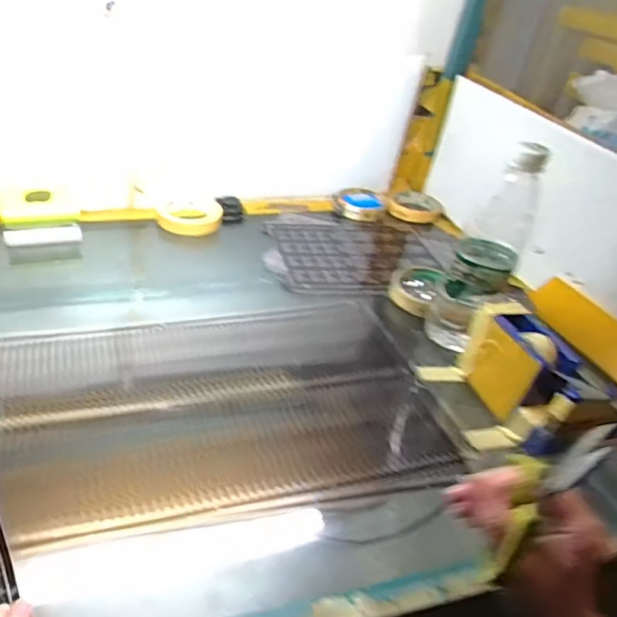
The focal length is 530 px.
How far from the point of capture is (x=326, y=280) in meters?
0.73

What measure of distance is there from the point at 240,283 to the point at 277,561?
1.537 ft

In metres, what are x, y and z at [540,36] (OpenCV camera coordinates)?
(0.405, -0.491, 1.052)

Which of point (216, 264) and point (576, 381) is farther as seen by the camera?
point (216, 264)

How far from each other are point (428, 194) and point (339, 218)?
20.8 centimetres

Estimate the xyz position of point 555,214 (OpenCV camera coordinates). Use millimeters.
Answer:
(307, -121, 753)

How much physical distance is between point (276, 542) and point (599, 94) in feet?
2.48

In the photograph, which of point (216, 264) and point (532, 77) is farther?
point (532, 77)

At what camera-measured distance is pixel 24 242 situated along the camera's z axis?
26.90 inches

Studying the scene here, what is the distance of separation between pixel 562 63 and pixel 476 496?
0.90 meters

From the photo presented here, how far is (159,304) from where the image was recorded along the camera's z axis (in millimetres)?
924

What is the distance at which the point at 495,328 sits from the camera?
1.881 feet

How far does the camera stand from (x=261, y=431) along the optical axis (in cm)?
56.5

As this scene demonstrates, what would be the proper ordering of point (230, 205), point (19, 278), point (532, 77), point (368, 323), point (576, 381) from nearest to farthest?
point (576, 381), point (368, 323), point (19, 278), point (230, 205), point (532, 77)

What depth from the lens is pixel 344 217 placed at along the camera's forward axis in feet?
3.05

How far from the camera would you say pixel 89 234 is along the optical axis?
0.81 metres

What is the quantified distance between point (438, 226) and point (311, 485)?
2.012ft

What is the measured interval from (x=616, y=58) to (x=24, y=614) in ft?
3.33

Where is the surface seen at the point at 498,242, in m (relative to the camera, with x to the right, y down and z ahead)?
(0.202, -0.072, 0.634)

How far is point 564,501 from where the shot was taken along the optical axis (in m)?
0.36

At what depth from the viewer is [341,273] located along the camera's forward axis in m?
0.76

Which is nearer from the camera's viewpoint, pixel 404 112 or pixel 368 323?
pixel 368 323

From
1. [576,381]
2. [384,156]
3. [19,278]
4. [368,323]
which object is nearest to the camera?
[576,381]
